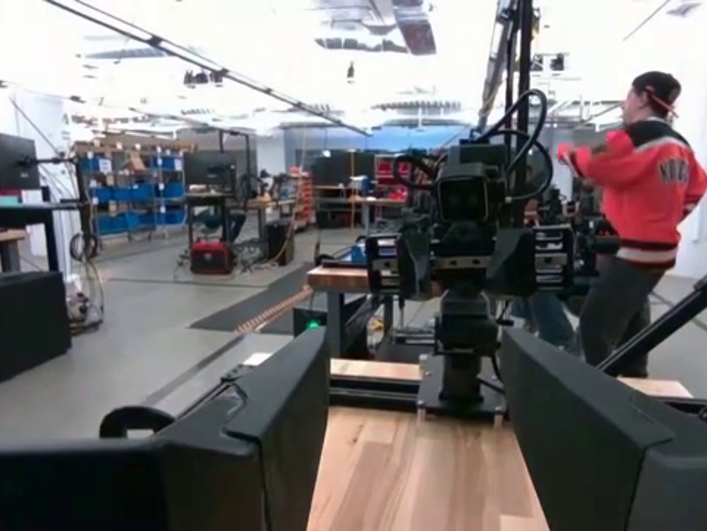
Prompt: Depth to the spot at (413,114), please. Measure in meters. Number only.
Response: 5.49

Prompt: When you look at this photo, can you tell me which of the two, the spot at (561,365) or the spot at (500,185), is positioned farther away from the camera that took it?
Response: spot at (500,185)

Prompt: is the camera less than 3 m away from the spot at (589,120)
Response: no

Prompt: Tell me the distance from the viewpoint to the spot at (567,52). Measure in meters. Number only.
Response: 5.02

